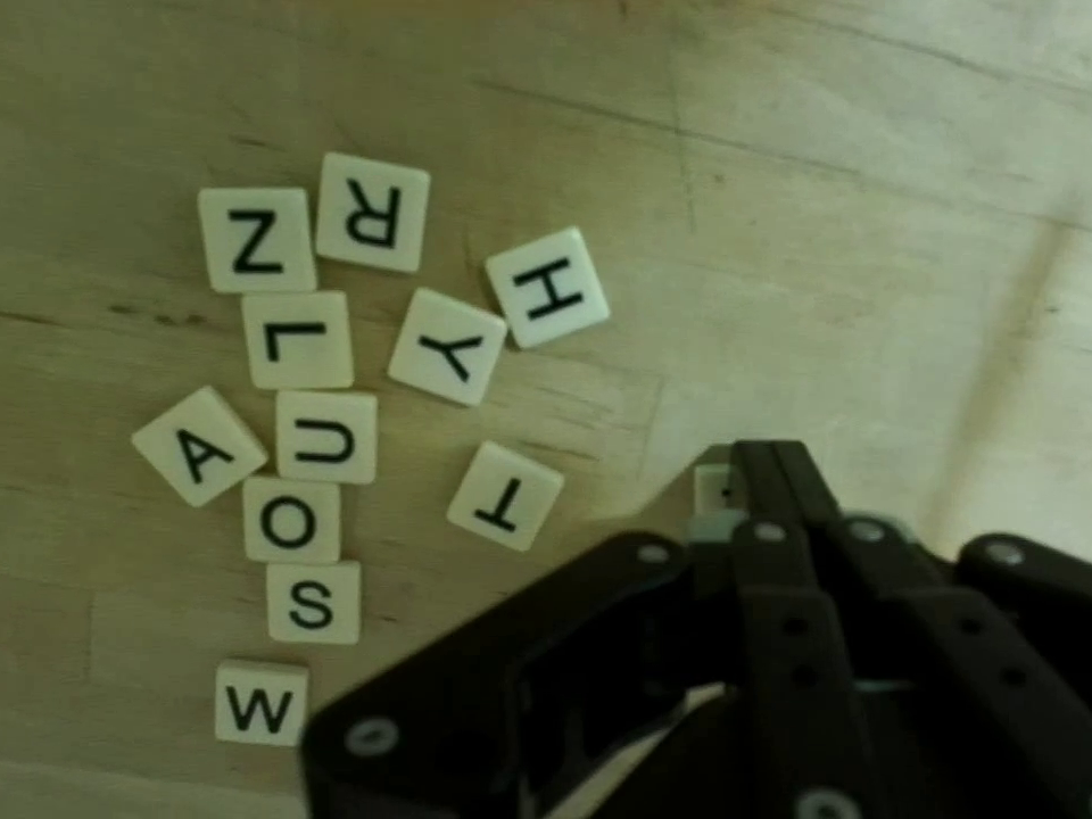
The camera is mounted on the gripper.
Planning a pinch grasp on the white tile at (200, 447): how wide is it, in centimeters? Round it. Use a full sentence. The estimated width of the white tile at (200, 447) is 2 cm.
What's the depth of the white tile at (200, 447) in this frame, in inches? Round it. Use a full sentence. Looking through the camera, the white tile at (200, 447) is about 6 in away.
